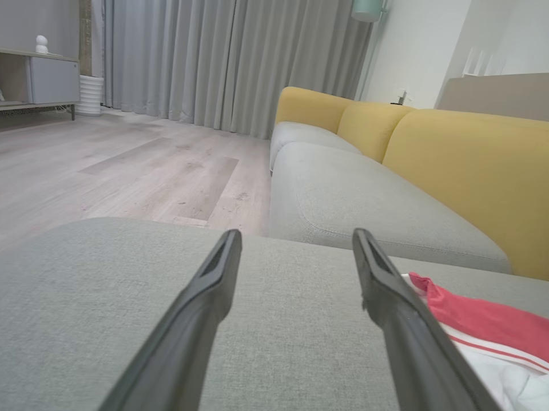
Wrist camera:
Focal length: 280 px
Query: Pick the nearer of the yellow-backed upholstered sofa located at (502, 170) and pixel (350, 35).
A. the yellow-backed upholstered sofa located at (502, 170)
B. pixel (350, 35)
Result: A.
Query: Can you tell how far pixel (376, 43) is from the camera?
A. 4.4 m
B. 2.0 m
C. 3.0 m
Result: C.
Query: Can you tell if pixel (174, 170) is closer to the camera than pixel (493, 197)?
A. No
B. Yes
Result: A.
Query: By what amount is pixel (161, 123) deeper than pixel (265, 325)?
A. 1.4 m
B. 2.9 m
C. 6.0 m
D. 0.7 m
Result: B.
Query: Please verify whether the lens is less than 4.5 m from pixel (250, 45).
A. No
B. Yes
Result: B.
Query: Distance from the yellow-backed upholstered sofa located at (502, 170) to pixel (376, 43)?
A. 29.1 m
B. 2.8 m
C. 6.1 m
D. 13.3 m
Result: B.
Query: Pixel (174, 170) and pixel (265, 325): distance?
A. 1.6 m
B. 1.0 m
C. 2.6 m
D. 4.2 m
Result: A.
